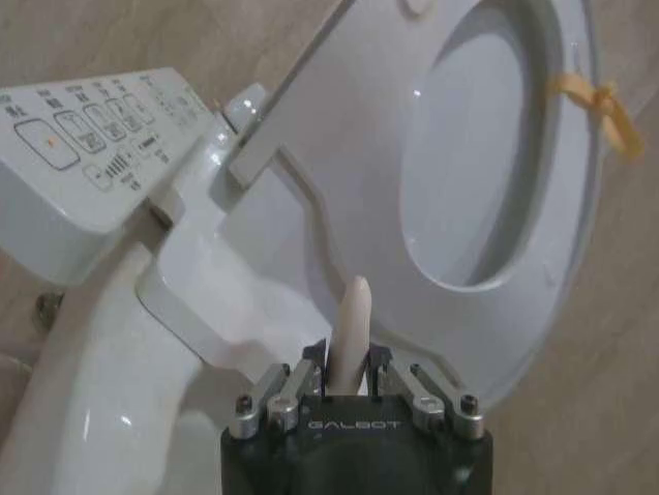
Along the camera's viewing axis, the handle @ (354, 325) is 17.5 centimeters out.
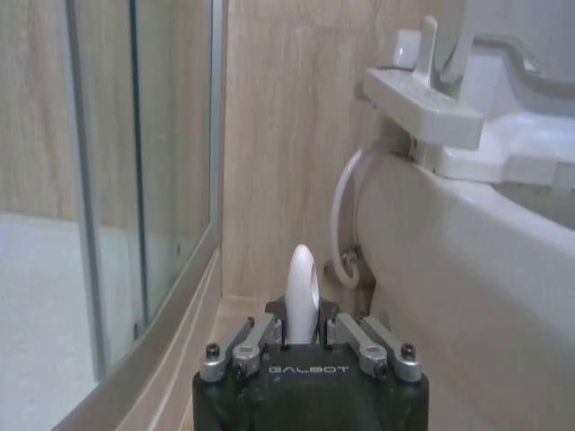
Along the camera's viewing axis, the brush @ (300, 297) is 17.9 centimeters out.
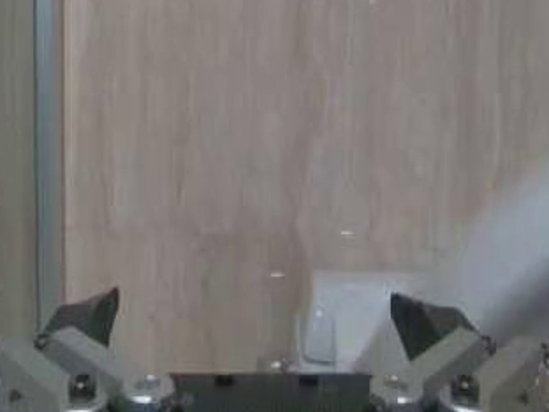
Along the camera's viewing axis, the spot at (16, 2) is 66.2 centimeters out.
